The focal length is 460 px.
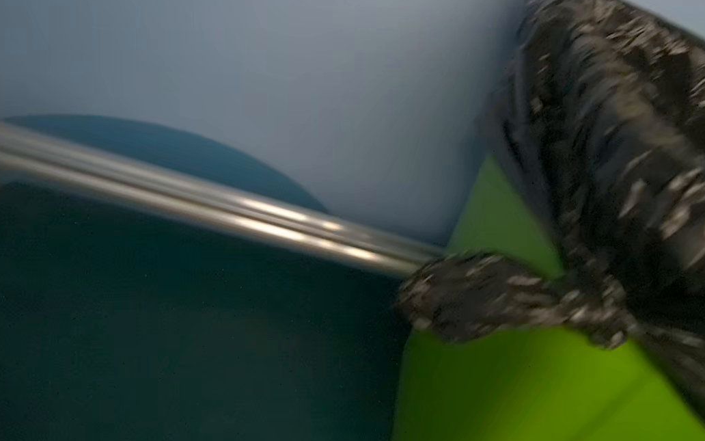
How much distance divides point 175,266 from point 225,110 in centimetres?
16.5

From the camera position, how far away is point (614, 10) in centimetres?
30.9

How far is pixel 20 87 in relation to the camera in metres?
0.485

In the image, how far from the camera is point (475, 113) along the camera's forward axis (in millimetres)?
438

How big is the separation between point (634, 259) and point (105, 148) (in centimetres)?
51.1

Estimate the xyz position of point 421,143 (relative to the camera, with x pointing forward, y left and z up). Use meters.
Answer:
(0.468, -0.073, 0.072)

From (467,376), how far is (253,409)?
0.229m

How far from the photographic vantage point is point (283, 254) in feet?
1.866

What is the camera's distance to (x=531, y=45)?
0.202m

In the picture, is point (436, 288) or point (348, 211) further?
point (348, 211)

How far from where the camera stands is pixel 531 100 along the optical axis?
0.193 metres

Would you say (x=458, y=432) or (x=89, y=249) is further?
(x=89, y=249)

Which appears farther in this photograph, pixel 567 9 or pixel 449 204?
pixel 449 204

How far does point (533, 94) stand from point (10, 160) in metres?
0.474

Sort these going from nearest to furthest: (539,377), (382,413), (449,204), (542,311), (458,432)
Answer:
1. (542,311)
2. (539,377)
3. (458,432)
4. (382,413)
5. (449,204)

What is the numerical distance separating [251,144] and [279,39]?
11.1 centimetres

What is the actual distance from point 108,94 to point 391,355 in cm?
36.5

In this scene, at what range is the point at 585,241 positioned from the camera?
151 mm

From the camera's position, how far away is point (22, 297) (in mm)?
467

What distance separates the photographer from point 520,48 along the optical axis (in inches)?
8.18

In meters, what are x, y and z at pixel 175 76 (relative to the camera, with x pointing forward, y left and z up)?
(0.459, 0.155, 0.121)

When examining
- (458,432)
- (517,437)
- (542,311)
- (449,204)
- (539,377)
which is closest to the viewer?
(542,311)

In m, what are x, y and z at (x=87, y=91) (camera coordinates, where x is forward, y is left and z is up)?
(0.479, 0.239, 0.111)
